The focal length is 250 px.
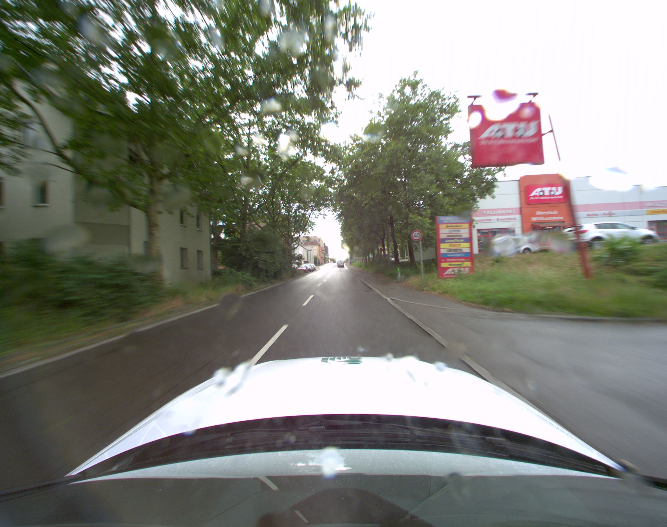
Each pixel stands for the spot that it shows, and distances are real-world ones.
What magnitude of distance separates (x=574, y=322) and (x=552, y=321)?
1.54 feet

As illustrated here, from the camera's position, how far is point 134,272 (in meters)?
6.63

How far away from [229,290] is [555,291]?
1232 cm

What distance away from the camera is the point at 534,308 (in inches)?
265

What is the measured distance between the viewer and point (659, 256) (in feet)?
28.7

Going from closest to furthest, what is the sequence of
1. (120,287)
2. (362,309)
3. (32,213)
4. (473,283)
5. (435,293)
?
(120,287), (362,309), (473,283), (435,293), (32,213)

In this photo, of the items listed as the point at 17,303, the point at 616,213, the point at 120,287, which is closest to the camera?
the point at 17,303

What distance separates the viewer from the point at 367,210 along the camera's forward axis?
21463 mm

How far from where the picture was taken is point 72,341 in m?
4.80

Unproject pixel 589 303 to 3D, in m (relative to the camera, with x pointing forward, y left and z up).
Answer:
(6.24, -6.28, -1.02)

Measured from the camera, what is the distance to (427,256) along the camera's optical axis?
38.1 meters

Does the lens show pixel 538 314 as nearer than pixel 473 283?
Yes

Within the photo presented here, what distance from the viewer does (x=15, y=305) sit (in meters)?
4.88

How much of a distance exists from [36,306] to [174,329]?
8.15 feet

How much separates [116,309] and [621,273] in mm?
17102

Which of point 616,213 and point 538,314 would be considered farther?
point 616,213

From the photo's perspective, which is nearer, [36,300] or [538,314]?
[36,300]

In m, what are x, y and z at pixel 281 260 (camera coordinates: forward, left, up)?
(20.49, 4.67, 0.14)

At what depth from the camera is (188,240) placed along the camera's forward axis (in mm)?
19227

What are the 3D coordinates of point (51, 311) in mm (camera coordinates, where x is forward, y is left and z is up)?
(4942, 5670, -967)

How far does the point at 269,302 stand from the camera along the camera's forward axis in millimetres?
10015

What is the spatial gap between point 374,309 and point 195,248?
692 inches

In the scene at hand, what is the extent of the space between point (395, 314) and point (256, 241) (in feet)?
43.3
